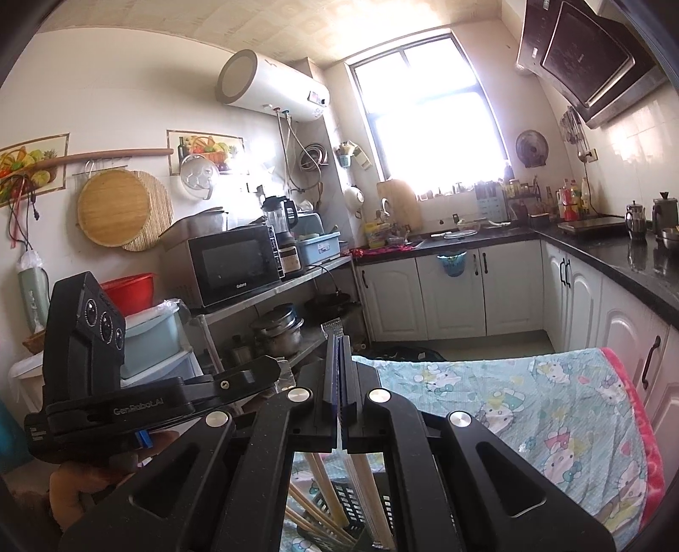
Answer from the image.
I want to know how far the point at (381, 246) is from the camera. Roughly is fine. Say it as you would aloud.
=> Two hundred ten centimetres.
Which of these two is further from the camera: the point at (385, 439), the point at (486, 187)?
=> The point at (486, 187).
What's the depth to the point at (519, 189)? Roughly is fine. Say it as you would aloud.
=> One hundred fifty centimetres.
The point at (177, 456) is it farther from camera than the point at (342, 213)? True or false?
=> False.
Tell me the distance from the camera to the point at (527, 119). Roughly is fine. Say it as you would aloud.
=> One hundred thirty-four centimetres.
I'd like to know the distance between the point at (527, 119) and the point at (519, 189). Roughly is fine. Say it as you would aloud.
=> Sixty-two centimetres.
